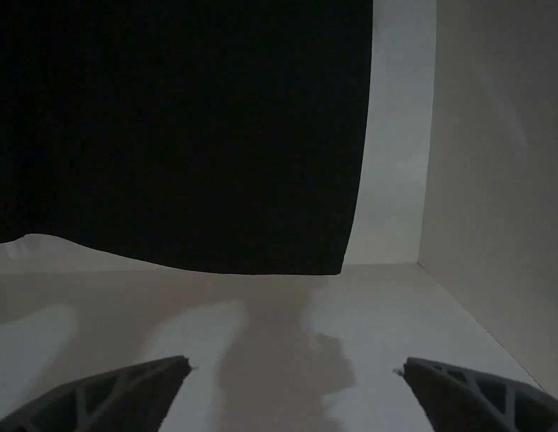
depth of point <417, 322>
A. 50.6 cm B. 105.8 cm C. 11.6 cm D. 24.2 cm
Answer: A
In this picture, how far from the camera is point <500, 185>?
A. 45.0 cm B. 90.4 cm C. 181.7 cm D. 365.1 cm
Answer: A
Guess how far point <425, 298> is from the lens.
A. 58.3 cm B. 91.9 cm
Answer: A
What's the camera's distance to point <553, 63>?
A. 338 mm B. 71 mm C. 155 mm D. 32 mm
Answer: A
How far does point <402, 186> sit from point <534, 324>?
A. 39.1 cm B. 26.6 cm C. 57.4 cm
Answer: A
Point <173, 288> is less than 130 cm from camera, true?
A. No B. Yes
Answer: B
